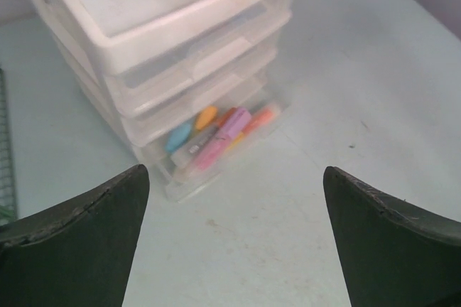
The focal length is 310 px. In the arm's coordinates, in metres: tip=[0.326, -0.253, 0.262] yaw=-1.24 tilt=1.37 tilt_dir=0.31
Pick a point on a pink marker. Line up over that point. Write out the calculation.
Pink marker: pixel (239, 120)
Spot straight below the gripper: (212, 249)
Gap right in the picture ≈ 0.027 m
Gap up in the picture ≈ 0.152 m
Picture right, in the arm's axes = (cos(yaw), sin(yaw)) = (cos(-1.24), sin(-1.24)) = (0.325, -0.946)
Picture up, in the arm's axes = (-sin(yaw), cos(yaw)) = (0.946, 0.325)
Move = gap right * picture right + gap up * picture up = 0.027 * (0.325, -0.946) + 0.152 * (0.946, 0.325) = (0.153, 0.024) m
Target = tip + move = (0.326, -0.253) + (0.153, 0.024) = (0.479, -0.229) m
Distance to move = sqrt(0.153^2 + 0.024^2) = 0.155 m
Lined up already (within 0.02 m)? 0.155 >= 0.02, so no
